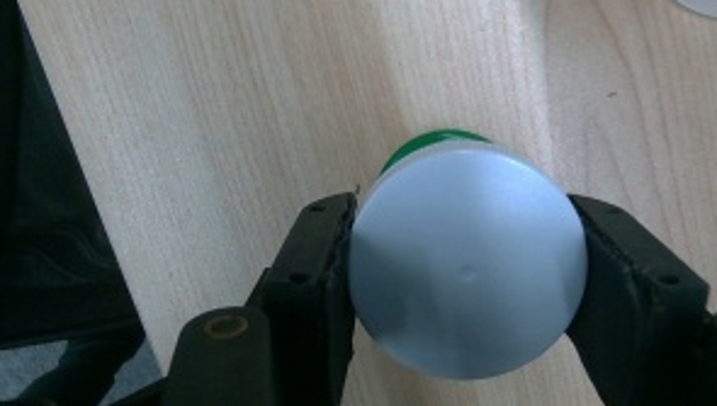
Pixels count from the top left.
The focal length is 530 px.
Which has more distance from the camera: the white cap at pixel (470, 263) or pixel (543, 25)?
pixel (543, 25)
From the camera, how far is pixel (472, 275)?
roughly 8.4 cm
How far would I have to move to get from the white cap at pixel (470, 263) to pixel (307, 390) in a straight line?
roughly 3.1 cm
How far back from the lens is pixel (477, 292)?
roughly 8.4 cm
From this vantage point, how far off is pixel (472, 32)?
roughly 12.9 cm
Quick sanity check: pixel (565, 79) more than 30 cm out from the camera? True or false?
false
